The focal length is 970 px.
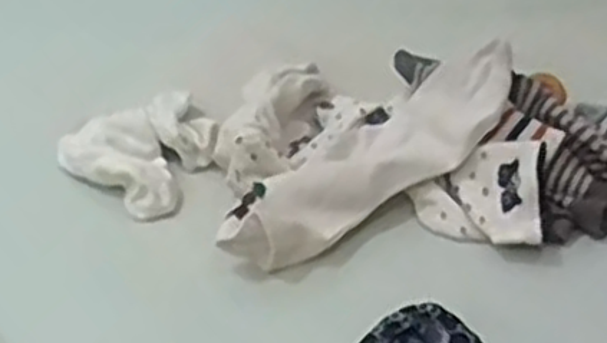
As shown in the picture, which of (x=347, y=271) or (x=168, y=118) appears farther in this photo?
(x=168, y=118)

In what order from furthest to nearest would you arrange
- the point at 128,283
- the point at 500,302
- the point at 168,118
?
the point at 168,118 > the point at 128,283 > the point at 500,302

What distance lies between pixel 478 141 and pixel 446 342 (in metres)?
0.161

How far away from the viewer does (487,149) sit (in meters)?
0.652

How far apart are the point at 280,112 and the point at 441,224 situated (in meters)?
0.155

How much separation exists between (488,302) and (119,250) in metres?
0.254

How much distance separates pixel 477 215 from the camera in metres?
0.637

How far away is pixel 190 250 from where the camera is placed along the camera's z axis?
0.661 m

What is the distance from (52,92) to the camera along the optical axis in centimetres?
88.4

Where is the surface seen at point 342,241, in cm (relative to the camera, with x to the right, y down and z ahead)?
(2.6, 4.8, 66.0)

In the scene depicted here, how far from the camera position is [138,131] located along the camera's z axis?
0.745m

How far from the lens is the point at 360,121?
717 mm

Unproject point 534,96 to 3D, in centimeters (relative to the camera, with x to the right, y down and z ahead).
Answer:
(15.9, -5.1, 66.4)

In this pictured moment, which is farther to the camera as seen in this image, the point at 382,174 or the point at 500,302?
the point at 382,174

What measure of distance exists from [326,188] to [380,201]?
0.126 feet

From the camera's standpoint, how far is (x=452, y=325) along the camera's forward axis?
1.838 feet

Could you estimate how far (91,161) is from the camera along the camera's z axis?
723 millimetres

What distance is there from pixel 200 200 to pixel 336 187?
112 millimetres

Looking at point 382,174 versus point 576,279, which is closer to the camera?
point 576,279

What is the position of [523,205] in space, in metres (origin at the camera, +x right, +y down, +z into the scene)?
(0.142, 0.022, 0.626)

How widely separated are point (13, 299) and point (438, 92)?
32.4cm

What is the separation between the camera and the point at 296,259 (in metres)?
0.638

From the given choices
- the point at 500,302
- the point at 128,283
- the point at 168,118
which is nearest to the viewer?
the point at 500,302
